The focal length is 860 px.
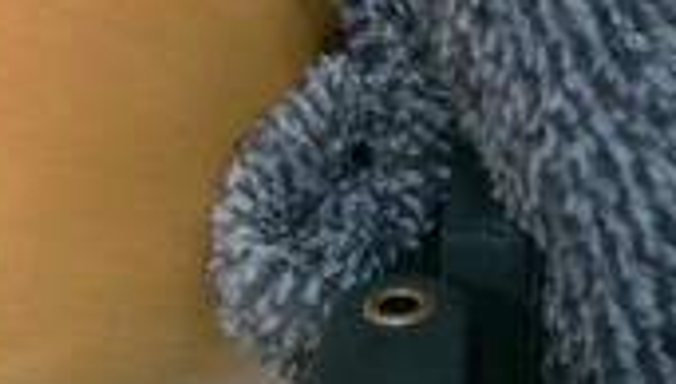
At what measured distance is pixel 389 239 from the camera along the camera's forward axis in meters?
0.095

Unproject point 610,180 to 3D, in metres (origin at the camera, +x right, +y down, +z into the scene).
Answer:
(0.023, -0.001, 0.070)

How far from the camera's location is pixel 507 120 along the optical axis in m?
0.074

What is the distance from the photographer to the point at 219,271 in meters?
0.102

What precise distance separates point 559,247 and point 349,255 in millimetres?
28

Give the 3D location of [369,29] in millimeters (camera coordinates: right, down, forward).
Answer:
(3, -17, 91)

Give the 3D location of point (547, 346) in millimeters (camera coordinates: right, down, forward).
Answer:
(19, 14, 78)

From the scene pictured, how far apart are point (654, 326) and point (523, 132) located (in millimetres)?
20

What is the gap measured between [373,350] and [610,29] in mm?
32

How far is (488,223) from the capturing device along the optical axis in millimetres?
78

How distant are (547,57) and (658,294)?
2.2cm

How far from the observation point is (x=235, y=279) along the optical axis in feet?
0.326

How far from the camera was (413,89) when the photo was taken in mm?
89

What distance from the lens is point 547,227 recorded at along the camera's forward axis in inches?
2.93

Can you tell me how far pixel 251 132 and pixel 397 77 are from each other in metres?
0.021

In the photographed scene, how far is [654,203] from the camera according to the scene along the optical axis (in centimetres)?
7.0

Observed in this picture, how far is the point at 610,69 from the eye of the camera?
0.225 ft
